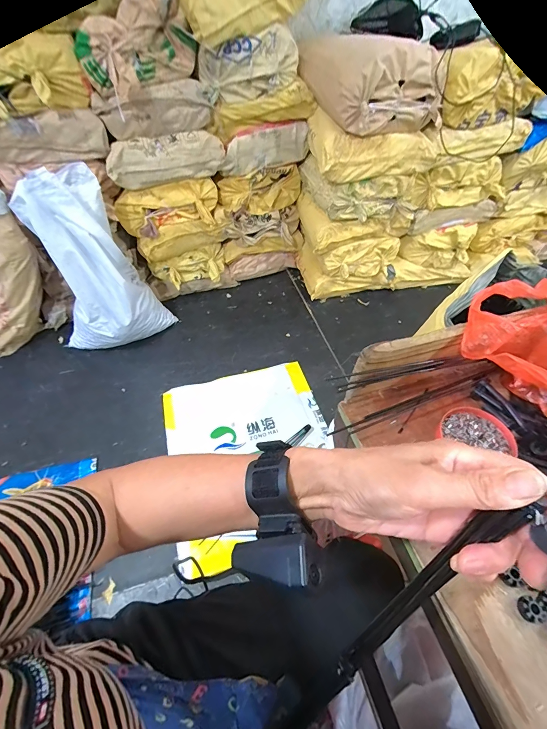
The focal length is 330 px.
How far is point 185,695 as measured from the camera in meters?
0.31

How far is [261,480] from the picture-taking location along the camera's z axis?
24.0cm

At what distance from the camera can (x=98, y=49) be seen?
0.78 m

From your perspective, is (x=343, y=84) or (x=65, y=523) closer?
(x=65, y=523)

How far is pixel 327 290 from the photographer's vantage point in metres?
1.66

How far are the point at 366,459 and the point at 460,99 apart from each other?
1424 millimetres

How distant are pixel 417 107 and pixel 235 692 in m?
1.51

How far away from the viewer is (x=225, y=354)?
4.974 ft

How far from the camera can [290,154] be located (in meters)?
1.34

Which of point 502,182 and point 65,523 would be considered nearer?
point 65,523

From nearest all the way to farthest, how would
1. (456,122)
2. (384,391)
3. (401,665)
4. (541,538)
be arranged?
(541,538) < (384,391) < (401,665) < (456,122)

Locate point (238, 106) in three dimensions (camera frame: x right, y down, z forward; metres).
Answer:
(-0.118, -0.877, 1.117)

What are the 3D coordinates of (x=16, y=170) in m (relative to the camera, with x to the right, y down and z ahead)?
(-1.060, -0.801, 1.354)

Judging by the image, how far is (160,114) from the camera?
3.365ft

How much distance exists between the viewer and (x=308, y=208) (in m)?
1.50

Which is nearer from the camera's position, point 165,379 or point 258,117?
point 258,117

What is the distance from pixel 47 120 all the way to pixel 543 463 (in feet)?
5.06

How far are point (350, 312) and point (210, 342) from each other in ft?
2.36

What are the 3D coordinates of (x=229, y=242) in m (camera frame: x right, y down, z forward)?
(-0.214, -0.591, 1.586)

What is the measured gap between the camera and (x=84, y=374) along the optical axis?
1.51m

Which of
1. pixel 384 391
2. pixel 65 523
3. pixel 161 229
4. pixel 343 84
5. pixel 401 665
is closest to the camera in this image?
pixel 65 523

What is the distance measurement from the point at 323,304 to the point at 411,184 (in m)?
0.63

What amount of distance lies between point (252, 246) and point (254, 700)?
1.62m
